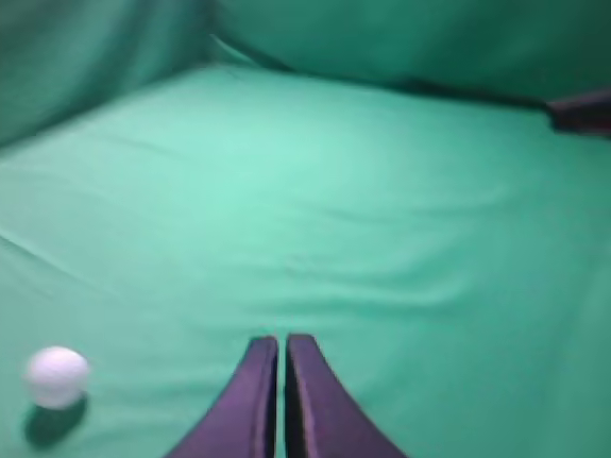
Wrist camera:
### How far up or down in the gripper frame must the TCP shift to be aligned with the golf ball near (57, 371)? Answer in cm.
13.2 centimetres down

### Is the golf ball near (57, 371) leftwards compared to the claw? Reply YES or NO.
YES

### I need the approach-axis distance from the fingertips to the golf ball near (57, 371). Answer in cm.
18.7 centimetres

